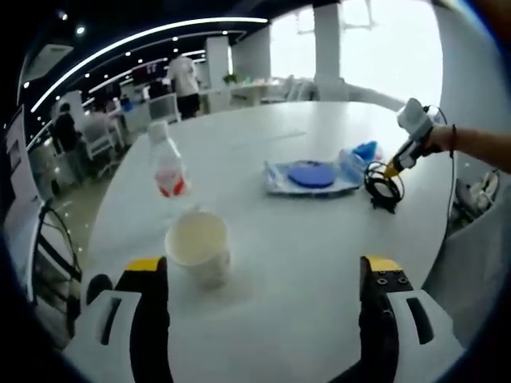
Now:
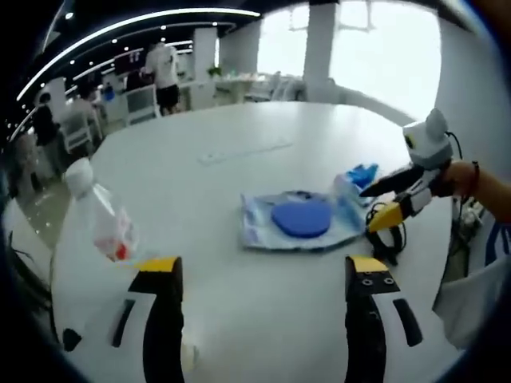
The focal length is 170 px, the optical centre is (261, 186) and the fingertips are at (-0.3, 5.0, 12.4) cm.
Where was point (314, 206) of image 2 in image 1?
[321, 169]
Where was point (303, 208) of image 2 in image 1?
[312, 170]
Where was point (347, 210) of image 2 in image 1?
[349, 171]
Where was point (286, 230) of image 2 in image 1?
[299, 182]
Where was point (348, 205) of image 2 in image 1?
[349, 168]
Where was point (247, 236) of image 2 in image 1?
[270, 185]
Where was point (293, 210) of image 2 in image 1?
[304, 171]
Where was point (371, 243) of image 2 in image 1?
[370, 194]
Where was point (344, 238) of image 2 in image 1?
[345, 188]
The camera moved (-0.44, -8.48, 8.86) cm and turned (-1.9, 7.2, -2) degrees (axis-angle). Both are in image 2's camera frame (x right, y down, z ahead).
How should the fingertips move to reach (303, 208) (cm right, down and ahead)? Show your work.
Same point in image 1: (312, 170)
Lens distortion: small
With the camera's turn undone = (312, 170) rotated by (1.9, -7.2, 2) degrees = (290, 166)
Shift in y = 166 - 208 = -42 px
Pixels from centre = 166 - 186 = -20 px
Depth = (focal length × move down - pixels from centre × move ahead) / shift = (170 × (-8.48) - (-20) × 8.86) / (-42) = (-1441.6 - (-177.2)) / (-42) = -1264.4 / (-42) = 30.1 cm
Right of the camera = (x - centre x) × depth / focal length = (303 - 261) × 30.1 / 170 = 7.4 cm
Down from the camera = (y - centre y) × depth / focal length = (208 - 186) × 30.1 / 170 = 3.9 cm
Offset = (right, down, depth) - fingertips = (7.4, 3.9, 30.1) - (-0.3, 5.0, 12.4) = (7.7, -1.1, 17.7) cm
Between the fingers? no
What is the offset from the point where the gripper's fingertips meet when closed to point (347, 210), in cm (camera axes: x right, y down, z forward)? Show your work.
Same point in image 1: (349, 171)
Lens distortion: too large to triangulate
Depth by eye ≈ 28.4 cm
Right of the camera ≈ 15.9 cm
Down from the camera ≈ 4.3 cm
Offset = (right, down, depth) - fingertips = (15.9, 4.3, 28.4) - (-0.3, 5.0, 12.4) = (16.2, -0.7, 16.0) cm
Between the fingers? no
